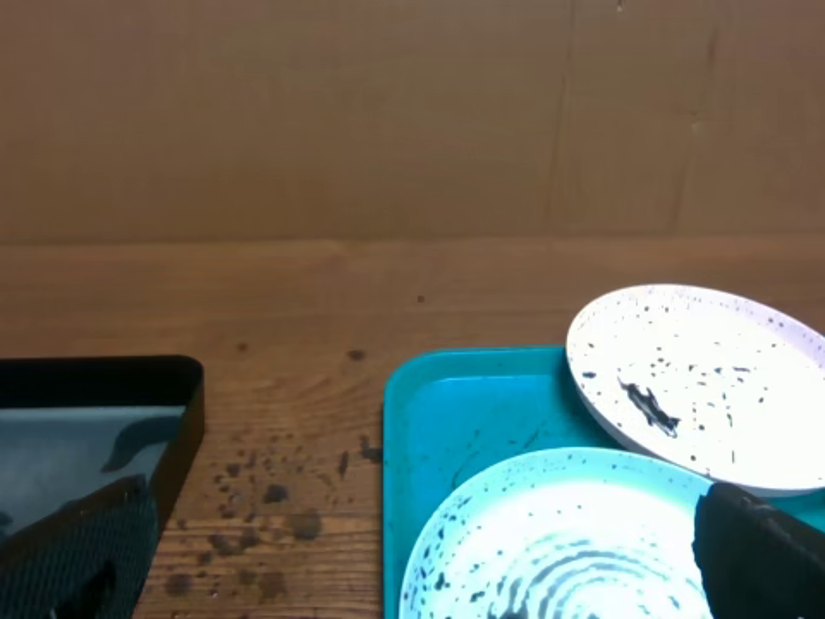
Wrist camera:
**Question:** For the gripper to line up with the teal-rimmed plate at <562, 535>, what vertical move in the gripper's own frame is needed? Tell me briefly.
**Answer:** Looks like 14.9 cm down.

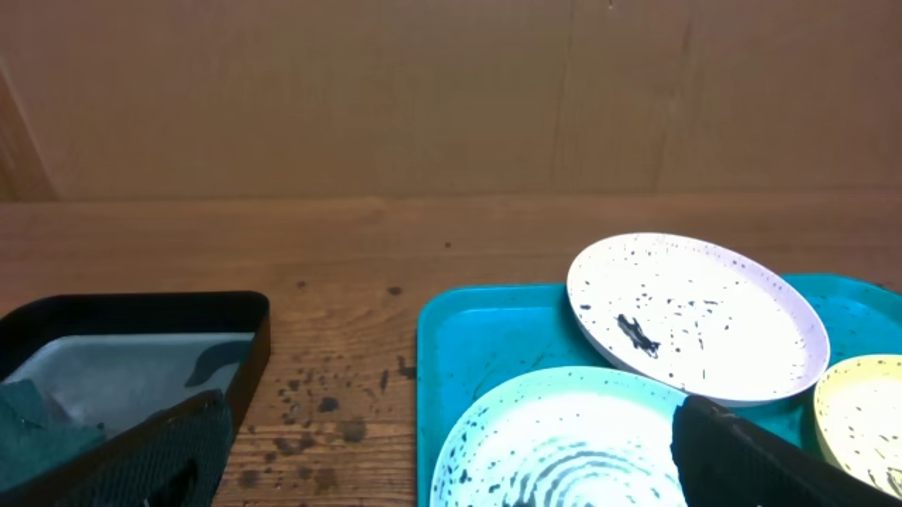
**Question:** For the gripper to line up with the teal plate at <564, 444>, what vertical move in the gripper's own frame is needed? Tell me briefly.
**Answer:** Looks like 15.0 cm down.

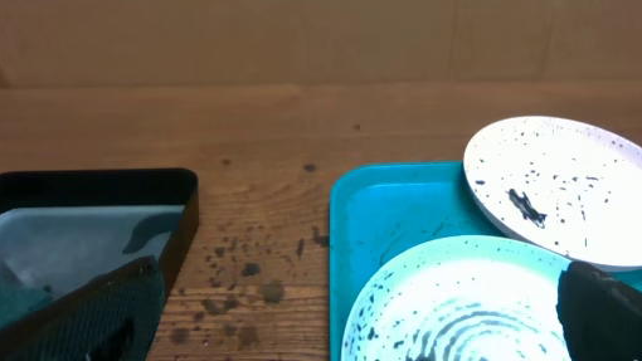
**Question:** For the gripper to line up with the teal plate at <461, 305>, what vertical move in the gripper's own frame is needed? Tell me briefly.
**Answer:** Looks like 15.0 cm down.

